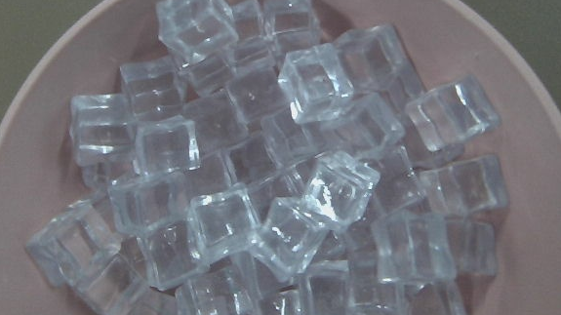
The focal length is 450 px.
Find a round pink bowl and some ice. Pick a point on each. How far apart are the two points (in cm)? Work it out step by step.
Round pink bowl: pixel (29, 177), depth ≈ 17.0 cm
Ice: pixel (455, 111), depth ≈ 17.0 cm
Offset across the image ≈ 16.2 cm
Depth offset = 17.0 - 17.0 = 0.0 cm
Total distance = sqrt(offset across the image^2 + depth offset^2) = sqrt(16.2^2 + 0.0^2) = 16.2 cm
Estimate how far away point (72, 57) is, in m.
0.168
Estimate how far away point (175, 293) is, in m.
0.182
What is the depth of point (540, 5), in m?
0.244
